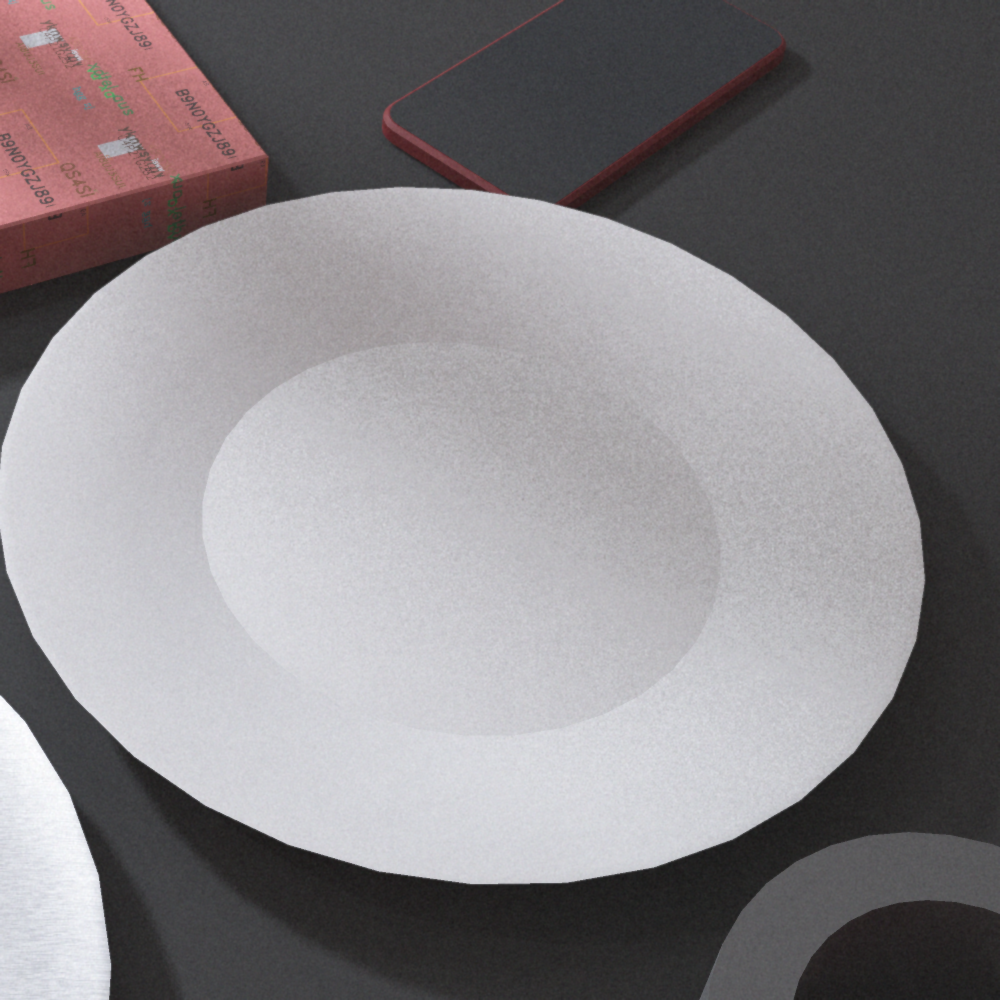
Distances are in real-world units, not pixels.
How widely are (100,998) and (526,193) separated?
12.40 inches

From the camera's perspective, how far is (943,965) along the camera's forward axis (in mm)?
473

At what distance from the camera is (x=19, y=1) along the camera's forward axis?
26.25 inches

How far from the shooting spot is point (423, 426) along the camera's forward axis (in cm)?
59.3

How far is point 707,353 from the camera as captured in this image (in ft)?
2.02

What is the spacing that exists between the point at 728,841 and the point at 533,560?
0.10 meters

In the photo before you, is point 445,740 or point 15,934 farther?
point 445,740

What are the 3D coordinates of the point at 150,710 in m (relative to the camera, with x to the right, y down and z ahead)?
(-0.085, 0.051, 0.498)

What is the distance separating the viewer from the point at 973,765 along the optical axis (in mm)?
541

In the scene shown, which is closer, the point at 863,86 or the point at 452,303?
the point at 452,303

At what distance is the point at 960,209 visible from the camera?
701 millimetres

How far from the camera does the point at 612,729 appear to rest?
526 mm

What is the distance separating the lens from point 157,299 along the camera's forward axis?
595 mm

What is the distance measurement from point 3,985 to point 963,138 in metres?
0.46

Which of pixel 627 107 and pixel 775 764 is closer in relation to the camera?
pixel 775 764

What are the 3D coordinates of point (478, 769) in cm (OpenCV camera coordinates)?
(-0.5, 6.7, 50.9)

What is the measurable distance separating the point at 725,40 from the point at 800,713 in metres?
0.30
